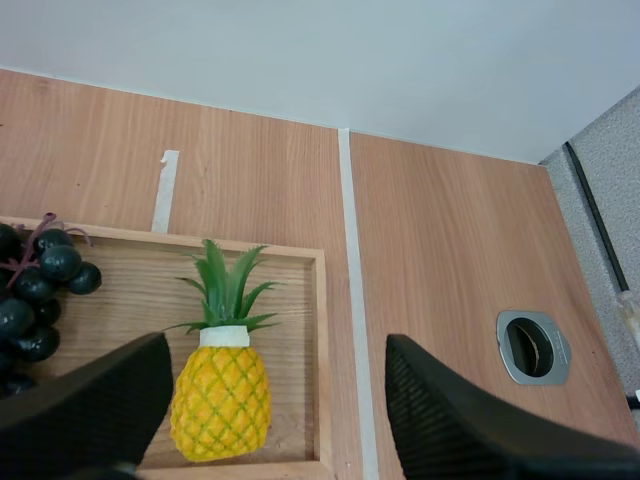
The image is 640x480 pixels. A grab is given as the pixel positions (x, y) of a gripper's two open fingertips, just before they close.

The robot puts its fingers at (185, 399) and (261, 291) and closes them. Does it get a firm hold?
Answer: No

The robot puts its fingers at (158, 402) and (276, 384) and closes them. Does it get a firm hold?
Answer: Yes

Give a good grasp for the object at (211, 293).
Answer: [[170, 350], [278, 349]]

